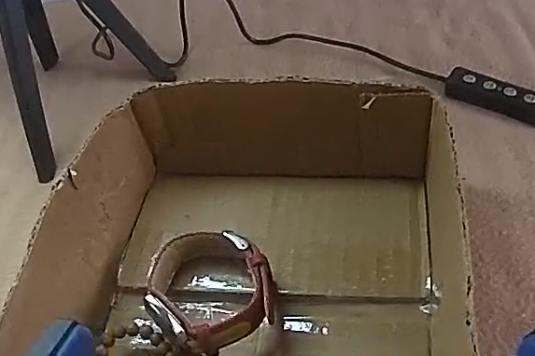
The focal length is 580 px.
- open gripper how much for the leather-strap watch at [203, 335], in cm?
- 5.7 cm
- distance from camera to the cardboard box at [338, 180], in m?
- 0.310 m
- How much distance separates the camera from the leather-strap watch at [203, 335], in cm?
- 22.8 cm
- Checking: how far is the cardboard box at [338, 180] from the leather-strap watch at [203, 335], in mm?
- 120 mm
